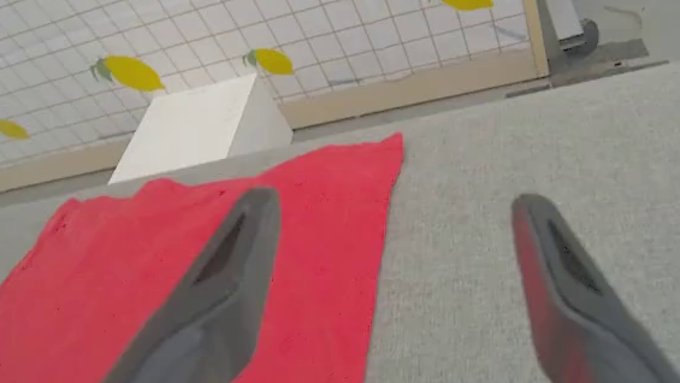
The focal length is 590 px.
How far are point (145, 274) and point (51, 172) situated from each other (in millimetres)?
994

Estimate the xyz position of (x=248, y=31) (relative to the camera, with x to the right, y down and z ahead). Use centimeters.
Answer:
(-14.4, -25.8, 95.3)

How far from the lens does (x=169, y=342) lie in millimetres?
77

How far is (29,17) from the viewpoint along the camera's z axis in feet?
3.234

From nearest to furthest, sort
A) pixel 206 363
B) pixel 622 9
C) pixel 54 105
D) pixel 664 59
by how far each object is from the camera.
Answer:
pixel 206 363, pixel 664 59, pixel 622 9, pixel 54 105

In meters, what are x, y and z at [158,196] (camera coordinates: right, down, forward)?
(-0.145, 0.004, 0.492)

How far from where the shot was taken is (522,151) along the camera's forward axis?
37.6 cm

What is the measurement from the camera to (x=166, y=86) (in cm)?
106.3

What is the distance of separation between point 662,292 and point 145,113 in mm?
1008

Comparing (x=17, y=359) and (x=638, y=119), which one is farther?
(x=17, y=359)

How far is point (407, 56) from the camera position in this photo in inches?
37.17

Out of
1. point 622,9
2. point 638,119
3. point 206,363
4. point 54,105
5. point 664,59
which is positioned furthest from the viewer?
point 54,105

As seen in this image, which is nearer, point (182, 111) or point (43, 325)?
point (43, 325)

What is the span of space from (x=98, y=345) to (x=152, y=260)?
0.066m

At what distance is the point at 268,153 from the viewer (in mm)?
493

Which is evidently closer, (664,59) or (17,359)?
(17,359)

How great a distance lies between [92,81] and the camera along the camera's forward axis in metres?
1.077

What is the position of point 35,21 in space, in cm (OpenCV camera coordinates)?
(-50.2, -28.3, 99.1)

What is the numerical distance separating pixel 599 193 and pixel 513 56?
2.093 feet

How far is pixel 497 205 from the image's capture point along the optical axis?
1.152ft

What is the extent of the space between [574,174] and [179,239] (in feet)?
0.898

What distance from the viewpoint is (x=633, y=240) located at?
0.301 m

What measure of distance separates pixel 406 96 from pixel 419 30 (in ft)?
0.447
